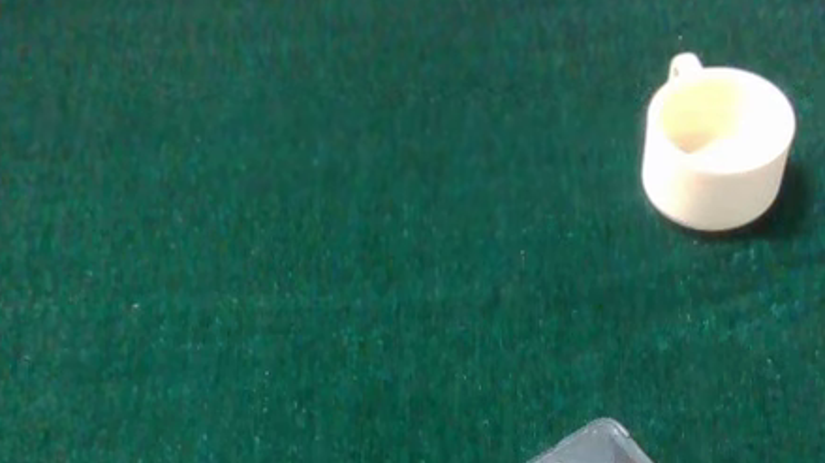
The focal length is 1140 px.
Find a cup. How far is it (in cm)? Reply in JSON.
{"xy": [718, 123], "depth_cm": 47.5}
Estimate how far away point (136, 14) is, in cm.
57.1
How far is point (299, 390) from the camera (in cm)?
44.3
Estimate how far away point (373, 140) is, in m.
0.51
